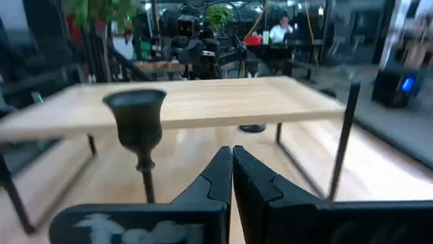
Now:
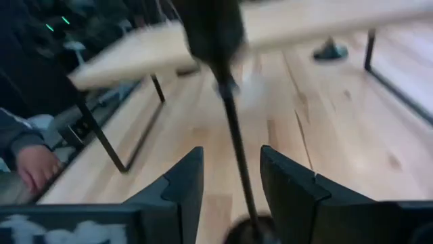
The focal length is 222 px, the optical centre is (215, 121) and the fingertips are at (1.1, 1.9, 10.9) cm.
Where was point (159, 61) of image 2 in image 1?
[97, 121]
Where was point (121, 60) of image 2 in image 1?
[56, 114]
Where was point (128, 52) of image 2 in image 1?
[66, 106]
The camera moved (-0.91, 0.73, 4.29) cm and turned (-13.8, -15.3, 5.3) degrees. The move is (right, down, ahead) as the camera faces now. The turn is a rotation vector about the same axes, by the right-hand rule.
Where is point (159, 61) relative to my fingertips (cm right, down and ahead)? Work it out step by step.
In image 1: (97, 121)
Lens distortion: small
Without the rotation = (97, 121) rotated by (13.8, 15.3, -5.3) degrees = (161, 77)
Shift in y = 77 − 61 = 16 px
Pixels from centre = 77 − 121 = -44 px
Depth = (focal length × move down − pixels from centre × move ahead) ÷ shift = (222 × 0.73 − (-44) × 4.29) ÷ 16 = (162.06 − (-188.76)) ÷ 16 = 350.82 ÷ 16 = 21.9 cm
Right of the camera = (x − centre x) × depth ÷ focal length = (159 − 215) × 21.9 ÷ 222 = -5.5 cm
Down from the camera = (y − centre y) × depth ÷ focal length = (61 − 121) × 21.9 ÷ 222 = -5.9 cm
From the fingertips = (right, down, depth) − fingertips = (-5.5, -5.9, 21.9) − (1.1, 1.9, 10.9) = (-6.6, -7.8, 11.0) cm
Between the fingers? no
